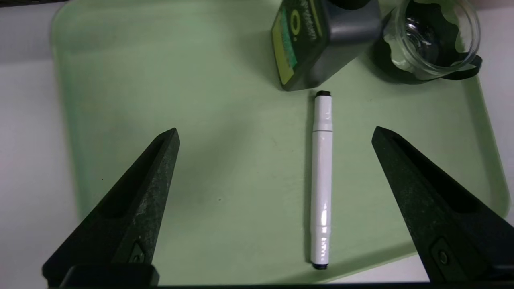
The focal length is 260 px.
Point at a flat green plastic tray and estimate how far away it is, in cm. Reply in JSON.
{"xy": [160, 100], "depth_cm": 21.8}
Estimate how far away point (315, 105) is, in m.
0.232
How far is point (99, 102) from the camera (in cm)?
21.1
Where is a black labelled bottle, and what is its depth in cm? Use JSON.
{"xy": [317, 40], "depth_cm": 15.3}
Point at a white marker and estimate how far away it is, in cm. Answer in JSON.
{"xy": [322, 181], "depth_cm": 21.8}
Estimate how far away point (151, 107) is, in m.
0.217
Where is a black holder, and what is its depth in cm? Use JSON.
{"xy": [435, 37], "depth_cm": 24.3}
